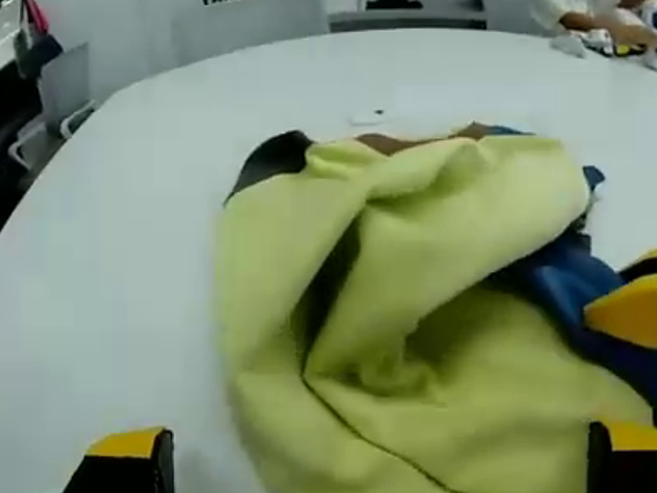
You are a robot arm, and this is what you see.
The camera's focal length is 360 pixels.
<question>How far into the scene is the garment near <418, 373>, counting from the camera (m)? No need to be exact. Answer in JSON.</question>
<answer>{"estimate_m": 0.12}</answer>
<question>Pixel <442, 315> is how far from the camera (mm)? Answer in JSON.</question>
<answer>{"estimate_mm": 138}</answer>
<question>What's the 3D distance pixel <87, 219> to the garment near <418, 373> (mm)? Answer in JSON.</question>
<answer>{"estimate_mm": 301}</answer>
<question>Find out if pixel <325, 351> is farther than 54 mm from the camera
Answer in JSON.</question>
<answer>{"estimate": true}</answer>
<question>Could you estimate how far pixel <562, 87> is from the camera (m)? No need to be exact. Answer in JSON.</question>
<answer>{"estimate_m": 0.42}</answer>
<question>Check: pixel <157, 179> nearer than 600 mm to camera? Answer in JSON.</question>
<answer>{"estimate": true}</answer>
